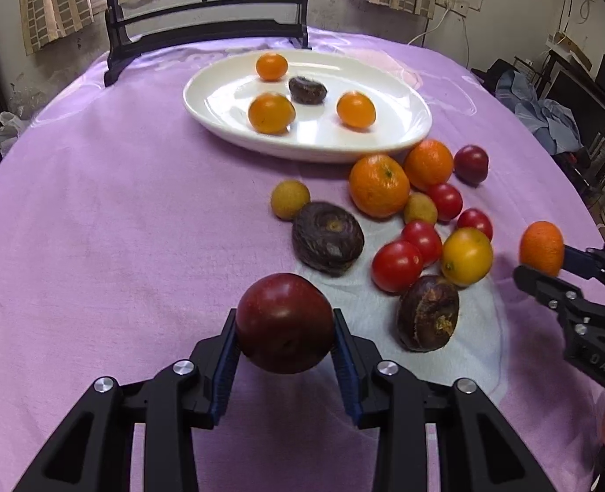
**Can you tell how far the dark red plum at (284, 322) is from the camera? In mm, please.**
94 millimeters

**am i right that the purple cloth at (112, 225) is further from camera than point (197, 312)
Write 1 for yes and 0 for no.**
1

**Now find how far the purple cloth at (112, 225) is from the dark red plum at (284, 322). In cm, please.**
15.3 centimeters

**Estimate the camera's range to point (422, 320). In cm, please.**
12.5 centimeters

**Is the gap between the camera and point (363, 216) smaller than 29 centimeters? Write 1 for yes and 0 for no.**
1

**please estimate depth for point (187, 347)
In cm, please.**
12.7 centimeters

